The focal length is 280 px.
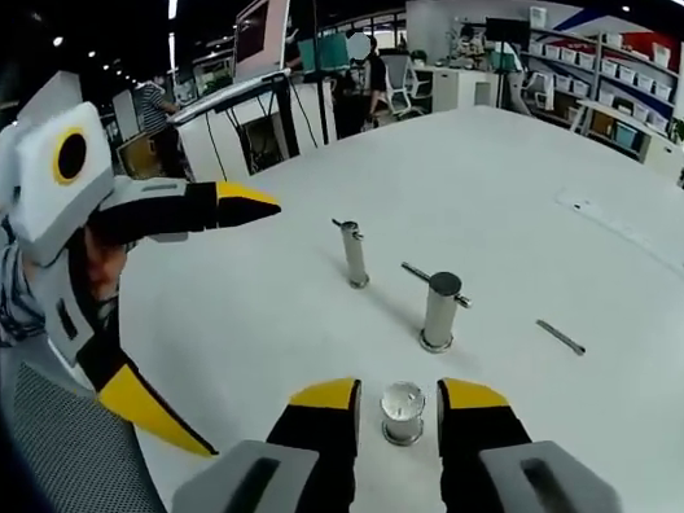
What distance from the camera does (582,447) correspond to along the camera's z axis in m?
0.094

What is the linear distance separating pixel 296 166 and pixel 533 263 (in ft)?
1.355

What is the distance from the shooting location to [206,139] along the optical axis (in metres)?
1.545

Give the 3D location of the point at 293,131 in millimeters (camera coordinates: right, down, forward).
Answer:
(-155, -370, 751)

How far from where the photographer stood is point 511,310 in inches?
7.70

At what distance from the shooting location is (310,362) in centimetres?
19.5

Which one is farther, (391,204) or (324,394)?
(391,204)

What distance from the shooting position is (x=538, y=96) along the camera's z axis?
2.844 metres

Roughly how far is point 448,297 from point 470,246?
0.140 m

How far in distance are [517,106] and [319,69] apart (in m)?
3.211

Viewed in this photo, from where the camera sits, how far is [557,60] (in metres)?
2.665

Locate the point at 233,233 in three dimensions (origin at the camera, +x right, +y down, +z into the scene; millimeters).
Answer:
(-145, -30, 344)

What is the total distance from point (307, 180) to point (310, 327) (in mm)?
273

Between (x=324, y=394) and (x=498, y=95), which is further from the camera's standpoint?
(x=498, y=95)

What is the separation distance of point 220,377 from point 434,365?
16.8 cm

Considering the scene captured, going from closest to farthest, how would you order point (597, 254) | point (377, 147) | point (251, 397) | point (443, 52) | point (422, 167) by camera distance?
1. point (251, 397)
2. point (597, 254)
3. point (422, 167)
4. point (377, 147)
5. point (443, 52)

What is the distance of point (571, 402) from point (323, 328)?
0.675 feet

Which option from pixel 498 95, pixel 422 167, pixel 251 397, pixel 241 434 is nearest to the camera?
pixel 241 434

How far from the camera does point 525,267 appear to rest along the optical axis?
0.226 m

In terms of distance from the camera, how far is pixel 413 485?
11.7 centimetres

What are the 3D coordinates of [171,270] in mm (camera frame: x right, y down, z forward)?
(-225, 16, 308)

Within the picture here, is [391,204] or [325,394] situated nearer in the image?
[325,394]

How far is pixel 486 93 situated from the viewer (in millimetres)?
2845
